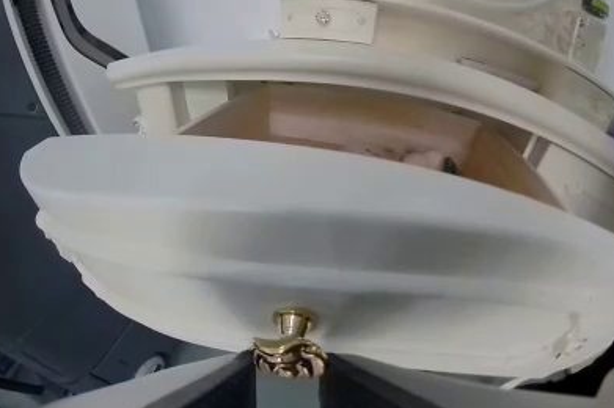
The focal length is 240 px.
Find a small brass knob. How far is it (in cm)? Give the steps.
Position in the image: (288, 357)
Edges: (289, 309), (289, 377)
Apparent size = 377 - 309 = 68 px
Actual size: about 2.9 cm
Depth = focal length * actual size / apparent size = 240 * 2.9 / 68 = 10.2 cm
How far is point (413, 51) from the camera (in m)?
0.381
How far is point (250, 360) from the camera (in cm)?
8.9
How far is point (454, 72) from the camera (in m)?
0.140
